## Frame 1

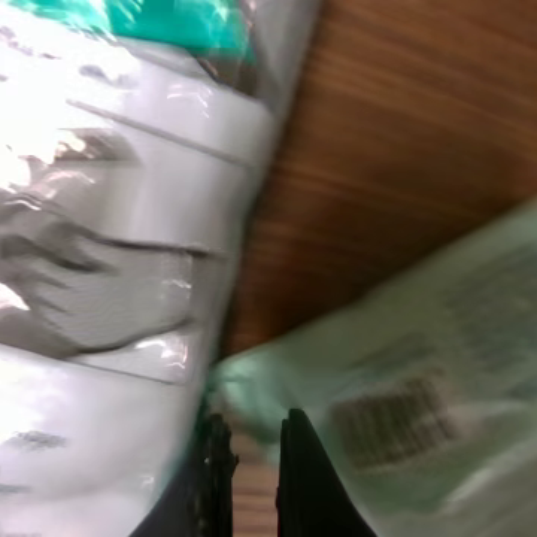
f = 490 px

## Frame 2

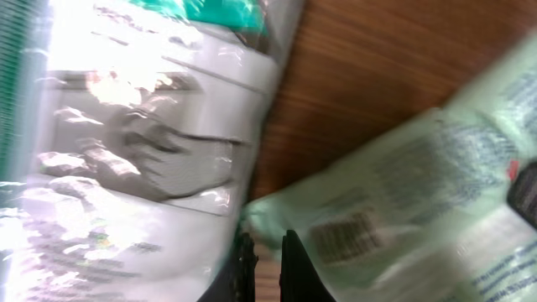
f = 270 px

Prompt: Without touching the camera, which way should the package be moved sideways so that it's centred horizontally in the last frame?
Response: Right

